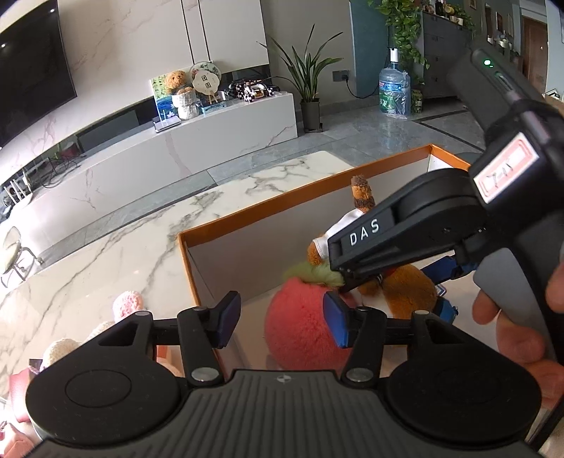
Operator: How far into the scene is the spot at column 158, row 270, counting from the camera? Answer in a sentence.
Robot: The spot at column 158, row 270 sits 325 millimeters from the camera.
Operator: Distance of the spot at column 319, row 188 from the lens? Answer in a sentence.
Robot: Looking through the camera, the spot at column 319, row 188 is about 224 millimeters away.
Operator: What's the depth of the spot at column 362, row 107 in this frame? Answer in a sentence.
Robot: The spot at column 362, row 107 sits 1993 millimeters from the camera.
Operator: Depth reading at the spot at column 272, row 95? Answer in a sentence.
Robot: The distance from the camera to the spot at column 272, row 95 is 1394 millimeters.
